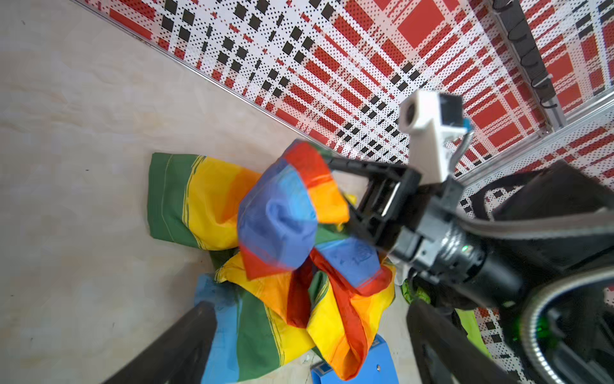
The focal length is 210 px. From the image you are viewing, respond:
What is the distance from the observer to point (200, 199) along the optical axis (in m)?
0.27

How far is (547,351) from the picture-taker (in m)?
0.15

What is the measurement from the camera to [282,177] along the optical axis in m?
0.16

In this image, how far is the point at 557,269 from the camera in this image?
0.15m

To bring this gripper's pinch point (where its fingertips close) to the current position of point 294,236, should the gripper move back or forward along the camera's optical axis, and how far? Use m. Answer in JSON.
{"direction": "forward", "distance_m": 0.052}

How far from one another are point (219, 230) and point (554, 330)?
29.6 cm

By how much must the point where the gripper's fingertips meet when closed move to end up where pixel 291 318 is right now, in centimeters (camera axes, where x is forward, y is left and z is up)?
(14.8, 2.1, -8.5)

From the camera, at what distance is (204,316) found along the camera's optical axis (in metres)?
0.09

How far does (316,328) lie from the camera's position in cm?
22.9

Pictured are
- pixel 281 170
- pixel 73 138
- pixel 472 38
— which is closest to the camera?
pixel 281 170

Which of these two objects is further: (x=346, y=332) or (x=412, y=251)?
(x=346, y=332)

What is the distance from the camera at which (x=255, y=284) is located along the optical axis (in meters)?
0.23

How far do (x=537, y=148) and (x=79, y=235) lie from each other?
1.07 metres

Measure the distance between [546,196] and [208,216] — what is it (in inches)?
12.05

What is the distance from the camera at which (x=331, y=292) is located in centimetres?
23.7

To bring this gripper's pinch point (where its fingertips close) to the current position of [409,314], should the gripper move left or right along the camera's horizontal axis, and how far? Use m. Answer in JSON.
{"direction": "right", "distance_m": 0.043}

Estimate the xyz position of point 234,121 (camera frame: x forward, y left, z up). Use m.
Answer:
(0.450, 0.160, 0.135)

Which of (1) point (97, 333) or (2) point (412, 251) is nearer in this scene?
(2) point (412, 251)

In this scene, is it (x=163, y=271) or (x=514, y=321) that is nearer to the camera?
(x=514, y=321)

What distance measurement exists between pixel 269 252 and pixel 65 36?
1.492 ft

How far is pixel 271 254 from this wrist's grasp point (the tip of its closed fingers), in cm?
6.0

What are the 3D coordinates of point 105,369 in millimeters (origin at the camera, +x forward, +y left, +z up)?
(187, 180, -146)

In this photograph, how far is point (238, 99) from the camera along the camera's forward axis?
0.49 m

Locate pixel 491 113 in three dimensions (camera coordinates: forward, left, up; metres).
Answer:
(0.620, -0.524, 0.206)

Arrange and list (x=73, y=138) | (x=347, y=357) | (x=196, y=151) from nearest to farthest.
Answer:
(x=347, y=357) < (x=73, y=138) < (x=196, y=151)

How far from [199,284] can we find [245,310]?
0.07 meters

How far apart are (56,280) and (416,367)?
1.769 ft
